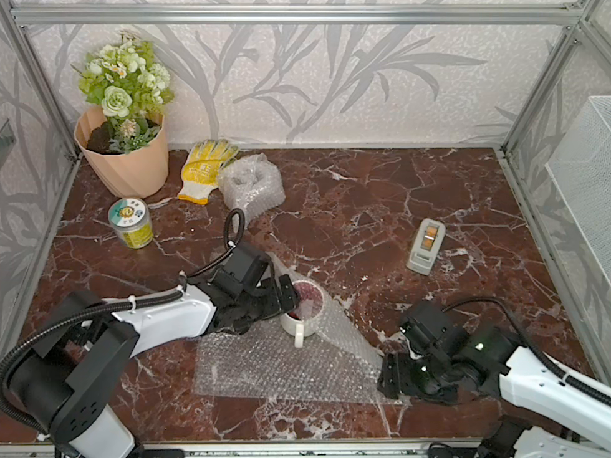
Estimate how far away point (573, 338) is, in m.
0.907
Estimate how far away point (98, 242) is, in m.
1.044
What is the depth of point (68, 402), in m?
0.444
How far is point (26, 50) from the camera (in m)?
1.004
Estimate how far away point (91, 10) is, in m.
0.960
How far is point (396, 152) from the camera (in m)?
1.227
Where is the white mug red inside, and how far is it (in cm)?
(301, 321), 83.4 cm
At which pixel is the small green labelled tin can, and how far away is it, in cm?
(131, 221), 97.8 cm
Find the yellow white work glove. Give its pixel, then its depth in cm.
(205, 160), 119.6 cm
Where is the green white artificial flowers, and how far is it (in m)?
(121, 77), 0.951 m
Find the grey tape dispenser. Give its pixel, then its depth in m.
(422, 255), 0.983 m
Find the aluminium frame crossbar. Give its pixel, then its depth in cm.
(22, 13), 94.3 cm
